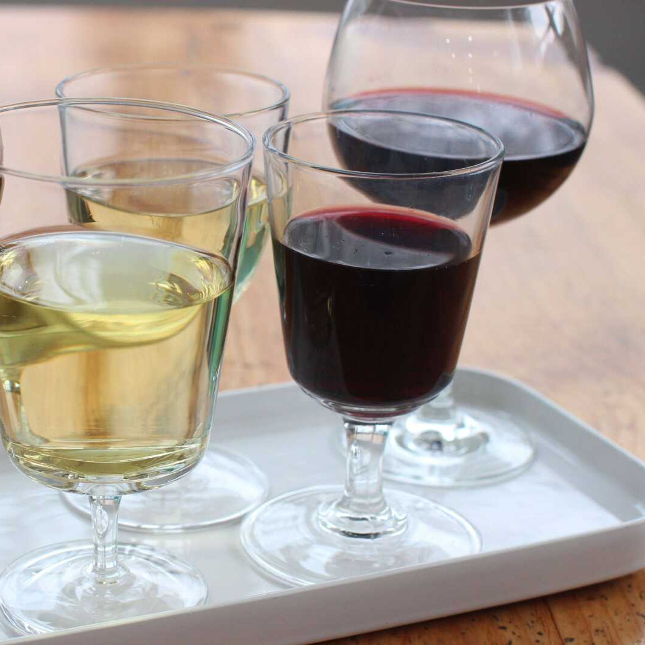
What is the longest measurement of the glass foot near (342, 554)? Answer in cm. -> Maybe 8 cm.
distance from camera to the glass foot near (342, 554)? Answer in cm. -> 64 cm from the camera.
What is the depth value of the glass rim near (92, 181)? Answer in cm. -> About 51 cm from the camera.
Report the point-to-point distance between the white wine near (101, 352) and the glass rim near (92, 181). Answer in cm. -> About 5 cm.
